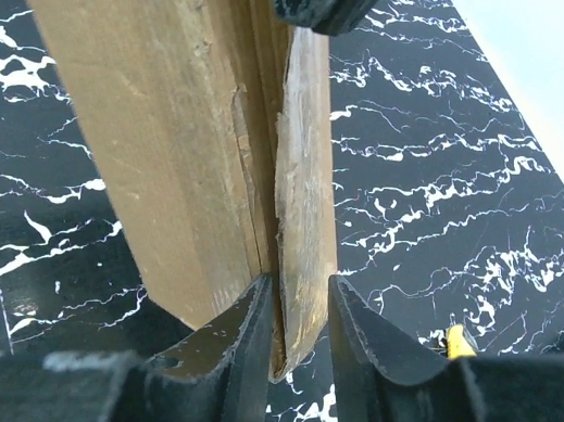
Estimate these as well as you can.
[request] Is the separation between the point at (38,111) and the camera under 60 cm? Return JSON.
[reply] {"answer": true}
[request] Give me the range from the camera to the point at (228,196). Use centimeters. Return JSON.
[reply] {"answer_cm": 13}
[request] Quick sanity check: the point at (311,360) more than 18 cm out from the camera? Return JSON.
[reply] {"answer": true}
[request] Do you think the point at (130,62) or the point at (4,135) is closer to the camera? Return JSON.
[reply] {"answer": "point at (130,62)"}
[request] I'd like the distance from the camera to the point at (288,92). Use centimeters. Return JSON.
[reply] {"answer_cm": 12}
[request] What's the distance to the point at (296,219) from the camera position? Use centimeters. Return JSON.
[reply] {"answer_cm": 14}
